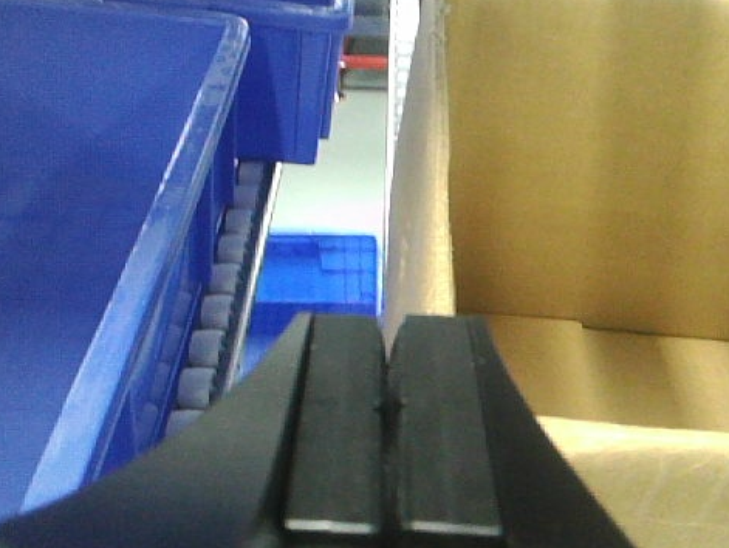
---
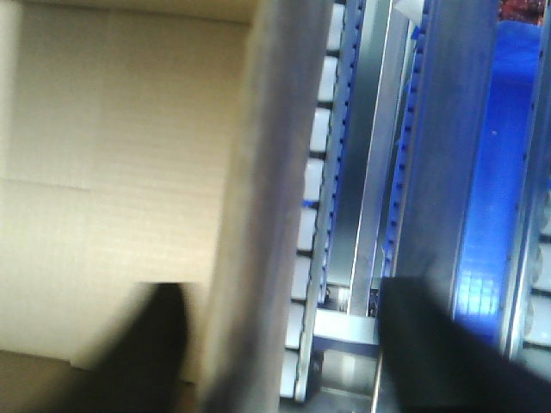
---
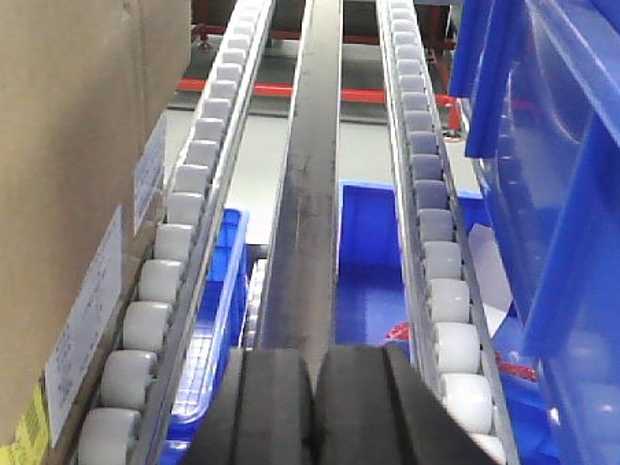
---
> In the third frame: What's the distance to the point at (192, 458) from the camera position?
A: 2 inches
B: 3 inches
B
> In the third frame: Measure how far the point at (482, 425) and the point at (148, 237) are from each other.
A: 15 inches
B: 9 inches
B
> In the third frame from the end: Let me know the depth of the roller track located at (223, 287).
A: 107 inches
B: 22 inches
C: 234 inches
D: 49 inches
B
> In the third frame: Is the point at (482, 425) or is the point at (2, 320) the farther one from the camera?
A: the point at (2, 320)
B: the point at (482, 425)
B
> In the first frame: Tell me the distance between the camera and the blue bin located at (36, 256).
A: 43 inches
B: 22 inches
B
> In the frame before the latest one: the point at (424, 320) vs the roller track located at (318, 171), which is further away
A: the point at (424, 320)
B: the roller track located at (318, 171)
B
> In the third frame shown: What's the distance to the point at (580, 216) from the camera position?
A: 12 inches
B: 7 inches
A
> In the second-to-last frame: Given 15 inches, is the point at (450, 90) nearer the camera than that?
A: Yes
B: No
A
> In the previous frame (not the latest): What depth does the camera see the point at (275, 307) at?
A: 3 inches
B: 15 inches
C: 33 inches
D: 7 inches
A
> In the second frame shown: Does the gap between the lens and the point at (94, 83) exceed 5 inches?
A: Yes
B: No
A
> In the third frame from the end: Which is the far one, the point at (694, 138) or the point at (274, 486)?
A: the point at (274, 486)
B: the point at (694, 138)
B
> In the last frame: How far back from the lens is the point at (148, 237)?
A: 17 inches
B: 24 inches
A
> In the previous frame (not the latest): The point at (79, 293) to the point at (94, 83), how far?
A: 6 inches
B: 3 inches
A
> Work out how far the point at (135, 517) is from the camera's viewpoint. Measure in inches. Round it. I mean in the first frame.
3 inches
